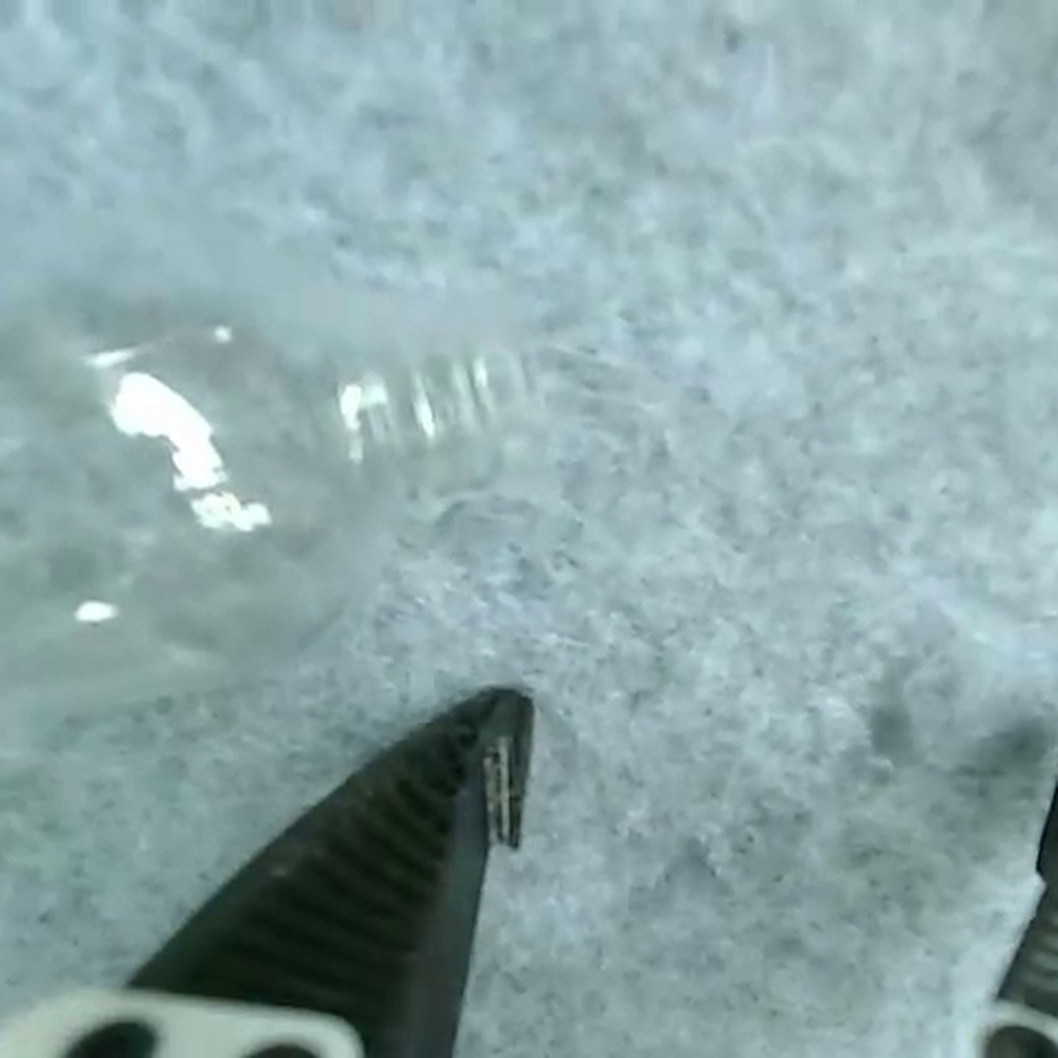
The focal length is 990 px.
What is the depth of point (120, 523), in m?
0.11
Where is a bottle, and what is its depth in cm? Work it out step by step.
Position in the image: (131, 519)
Endpoints: (164, 311), (230, 680)
Size in pixels = √((230 − 164)² + (680 − 311)²) = 375 px
True size ≈ 4.2 cm
Depth = focal length × true size / size in pixels = 990 × 4.2 / 375 = 11.1 cm
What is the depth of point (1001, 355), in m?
0.10
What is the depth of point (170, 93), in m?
0.10
